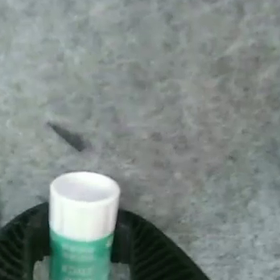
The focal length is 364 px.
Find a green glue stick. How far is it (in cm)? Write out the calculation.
Location: (81, 265)
Opposite edges: (49, 266), (109, 269)
Apparent size = √((109 − 49)² + (269 − 266)²) = 60 px
True size ≈ 1.8 cm
Depth = focal length × true size / apparent size = 364 × 1.8 / 60 = 10.9 cm
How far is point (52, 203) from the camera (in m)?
0.101
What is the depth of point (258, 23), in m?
0.091
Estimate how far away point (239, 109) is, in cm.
10.1
